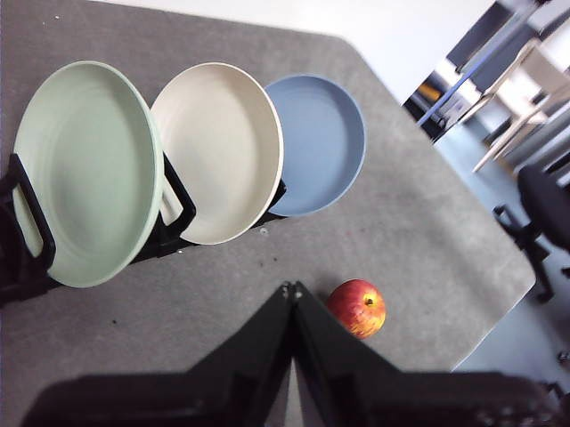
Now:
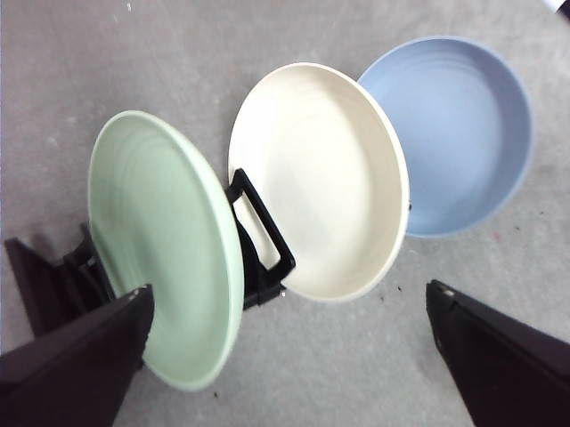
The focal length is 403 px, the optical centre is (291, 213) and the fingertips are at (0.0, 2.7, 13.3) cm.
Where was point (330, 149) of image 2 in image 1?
[230, 129]
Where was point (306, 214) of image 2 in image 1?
[206, 182]
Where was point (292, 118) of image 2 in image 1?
[201, 106]
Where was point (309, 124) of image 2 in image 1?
[214, 111]
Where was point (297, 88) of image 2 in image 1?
[205, 85]
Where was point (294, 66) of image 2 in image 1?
[206, 65]
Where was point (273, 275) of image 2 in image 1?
[175, 226]
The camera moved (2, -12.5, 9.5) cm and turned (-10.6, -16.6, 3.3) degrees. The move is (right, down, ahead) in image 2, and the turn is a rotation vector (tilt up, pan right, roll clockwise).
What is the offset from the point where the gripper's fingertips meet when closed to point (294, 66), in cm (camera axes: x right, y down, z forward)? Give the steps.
In image 1: (206, 65)
Lens distortion: small
Without the rotation = (206, 65) rotated by (10.6, 16.6, -3.3) degrees = (311, -20)
Disparity in y = -20 - 66 = -86 px
Pixels from centre = -20 - 213 = -233 px
Depth = (focal length * move down - pixels from centre * move ahead) / disparity = (403 * (-12.5) - (-233) * 9.5) / (-86) = (-5037.5 - (-2213.5)) / (-86) = -2824 / (-86) = 32.8 cm
Right of the camera = (x - centre x) * depth / focal length = (294 - 291) * 32.8 / 403 = 0.2 cm
Down from the camera = (y - centre y) * depth / focal length = (66 - 213) * 32.8 / 403 = -12.0 cm
From the fingertips = (right, down, depth) - fingertips = (0.2, -12.0, 32.8) - (0.0, 2.7, 13.3) = (0.2, -14.7, 19.5) cm
Between the fingers? no
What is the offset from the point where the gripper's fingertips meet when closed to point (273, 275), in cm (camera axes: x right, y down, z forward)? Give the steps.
In image 1: (175, 226)
Lens distortion: small
Without the rotation = (175, 226) rotated by (10.6, 16.6, -3.3) degrees = (293, 155)
Disparity in y = 155 - 275 = -120 px
Pixels from centre = 155 - 213 = -58 px
Depth = (focal length * move down - pixels from centre * move ahead) / disparity = (403 * (-12.5) - (-58) * 9.5) / (-120) = (-5037.5 - (-551)) / (-120) = -4486.5 / (-120) = 37.4 cm
Right of the camera = (x - centre x) * depth / focal length = (273 - 291) * 37.4 / 403 = -1.7 cm
Down from the camera = (y - centre y) * depth / focal length = (275 - 213) * 37.4 / 403 = 5.8 cm
From the fingertips = (right, down, depth) - fingertips = (-1.7, 5.8, 37.4) - (0.0, 2.7, 13.3) = (-1.7, 3.1, 24.1) cm
Between the fingers? no
